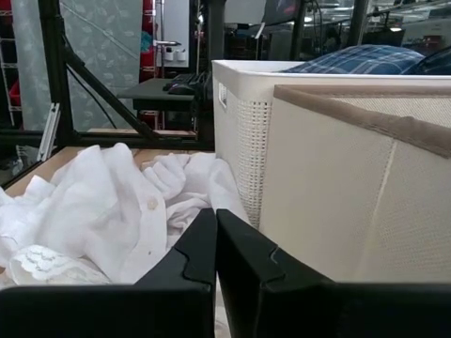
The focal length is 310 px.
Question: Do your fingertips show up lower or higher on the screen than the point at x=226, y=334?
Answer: The fingertips are higher in the image.

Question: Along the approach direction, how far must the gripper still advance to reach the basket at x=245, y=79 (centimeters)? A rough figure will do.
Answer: Around 19 cm forward.

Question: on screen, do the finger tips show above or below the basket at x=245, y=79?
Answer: The finger tips appear below the basket at x=245, y=79 in the frame.

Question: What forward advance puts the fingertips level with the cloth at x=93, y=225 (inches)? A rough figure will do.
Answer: Roughly 6 in.

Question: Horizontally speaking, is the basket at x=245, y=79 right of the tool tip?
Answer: Yes.

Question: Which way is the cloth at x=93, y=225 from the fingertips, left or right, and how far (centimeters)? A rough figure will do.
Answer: Looks like 10 cm left.

